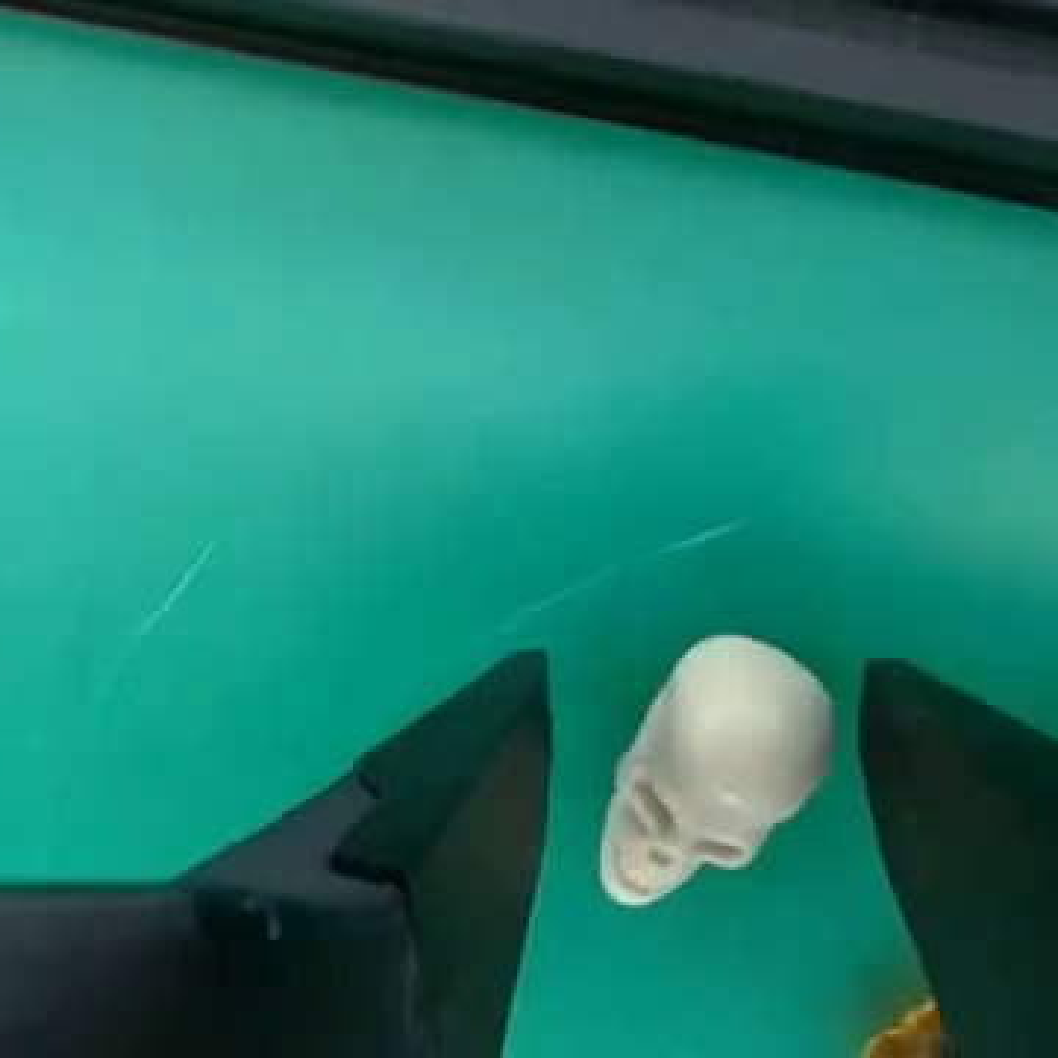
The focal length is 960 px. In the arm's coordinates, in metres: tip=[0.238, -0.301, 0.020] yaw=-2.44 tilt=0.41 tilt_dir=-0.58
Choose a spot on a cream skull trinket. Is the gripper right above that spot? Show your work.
Cream skull trinket: pixel (718, 771)
Going straight down, the gripper lands at: (712, 696)
Offset right in the picture ≈ 0.001 m
Offset up in the picture ≈ -0.008 m
Picture right, in the arm's axes = (cos(yaw), sin(yaw)) = (cos(-2.44), sin(-2.44)) = (-0.764, -0.645)
Picture up, in the arm's axes = (-sin(yaw), cos(yaw)) = (0.645, -0.764)
Move = offset right · picture right + offset up · picture up = 0.001 · (-0.764, -0.645) + (-0.008) · (0.645, -0.764) = (-0.006, 0.005) m
New position = tip + move = (0.238, -0.301) + (-0.006, 0.005) = (0.232, -0.296) m
Distance to move = √((-0.006)² + 0.005²) = 0.008 m
Lined up (within 0.02 m)? 0.008 < 0.02, so yes
